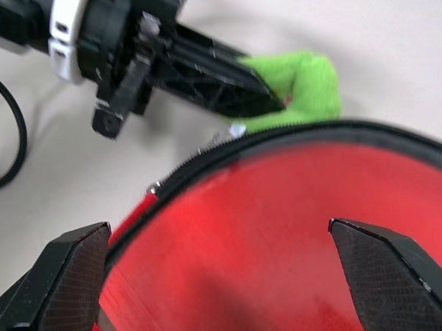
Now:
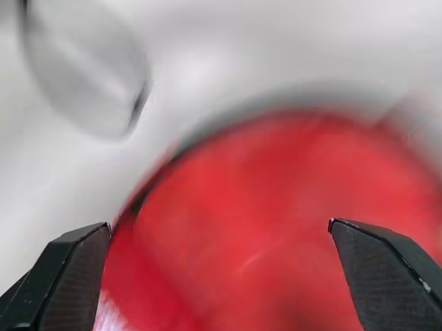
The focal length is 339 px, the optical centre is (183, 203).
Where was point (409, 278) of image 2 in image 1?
on the gripper
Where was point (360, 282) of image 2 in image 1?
on the gripper
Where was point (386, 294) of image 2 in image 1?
on the gripper
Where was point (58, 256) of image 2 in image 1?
on the gripper
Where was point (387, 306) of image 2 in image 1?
on the gripper
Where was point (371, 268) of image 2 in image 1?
on the gripper
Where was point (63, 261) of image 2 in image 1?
on the gripper
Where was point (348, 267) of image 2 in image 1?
on the gripper
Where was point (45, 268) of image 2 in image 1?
on the gripper
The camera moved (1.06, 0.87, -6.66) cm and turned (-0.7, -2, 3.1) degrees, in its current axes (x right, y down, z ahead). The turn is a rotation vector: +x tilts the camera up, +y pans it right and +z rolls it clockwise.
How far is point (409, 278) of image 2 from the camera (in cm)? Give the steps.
In image 1: it moves with the camera, so can't triangulate
Depth by eye ≈ 6.7 cm
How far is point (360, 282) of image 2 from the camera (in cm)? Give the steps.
In image 1: it moves with the camera, so can't triangulate
Depth by eye ≈ 8.8 cm
